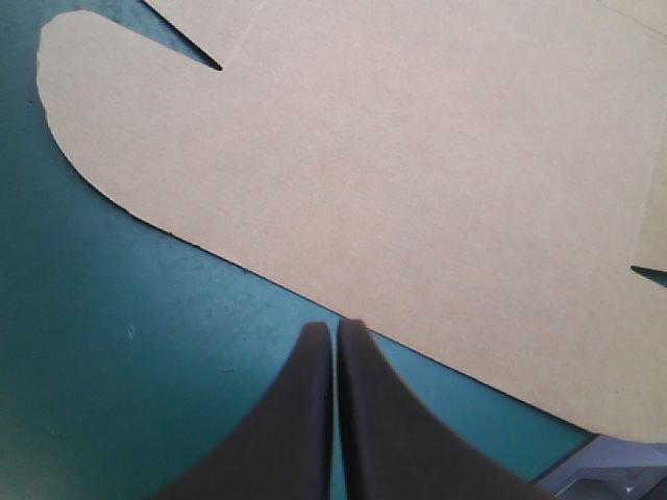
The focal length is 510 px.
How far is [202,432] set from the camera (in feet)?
0.83

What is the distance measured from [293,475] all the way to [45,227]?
9.80 inches

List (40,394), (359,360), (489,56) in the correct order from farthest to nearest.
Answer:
(489,56) > (40,394) > (359,360)

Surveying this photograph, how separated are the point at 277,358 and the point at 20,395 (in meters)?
0.12

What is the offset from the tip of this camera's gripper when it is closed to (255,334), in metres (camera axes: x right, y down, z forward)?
(-0.040, 0.026, 0.149)

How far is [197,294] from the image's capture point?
10.61 inches

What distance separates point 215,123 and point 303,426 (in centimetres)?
24.7

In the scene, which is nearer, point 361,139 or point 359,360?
point 359,360

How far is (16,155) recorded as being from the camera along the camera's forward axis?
0.896 ft

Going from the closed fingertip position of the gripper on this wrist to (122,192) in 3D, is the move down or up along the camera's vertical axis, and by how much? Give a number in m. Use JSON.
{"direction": "up", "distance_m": 0.049}

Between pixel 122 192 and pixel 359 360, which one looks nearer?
pixel 359 360

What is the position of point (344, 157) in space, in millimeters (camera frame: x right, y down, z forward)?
(9, -39, 305)

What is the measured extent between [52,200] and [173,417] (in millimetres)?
127

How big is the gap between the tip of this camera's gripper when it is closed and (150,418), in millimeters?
169

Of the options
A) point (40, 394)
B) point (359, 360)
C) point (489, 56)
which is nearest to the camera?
point (359, 360)

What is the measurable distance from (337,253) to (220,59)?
13.6 centimetres

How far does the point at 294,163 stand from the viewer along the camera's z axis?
299mm

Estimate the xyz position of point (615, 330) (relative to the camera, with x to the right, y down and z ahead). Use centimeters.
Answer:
(16.7, 6.2, 30.4)

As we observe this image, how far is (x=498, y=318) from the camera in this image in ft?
0.96

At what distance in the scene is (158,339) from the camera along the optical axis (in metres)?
0.26

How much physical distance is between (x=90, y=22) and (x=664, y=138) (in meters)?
0.37

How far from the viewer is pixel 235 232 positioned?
282 millimetres

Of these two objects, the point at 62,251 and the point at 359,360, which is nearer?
the point at 359,360

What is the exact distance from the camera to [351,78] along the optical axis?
0.32m

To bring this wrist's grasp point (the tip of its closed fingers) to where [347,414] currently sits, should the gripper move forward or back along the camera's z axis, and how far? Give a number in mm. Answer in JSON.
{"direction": "back", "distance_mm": 28}

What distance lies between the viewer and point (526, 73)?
0.34 m

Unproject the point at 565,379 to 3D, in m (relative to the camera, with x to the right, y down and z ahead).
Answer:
(0.132, 0.087, 0.290)
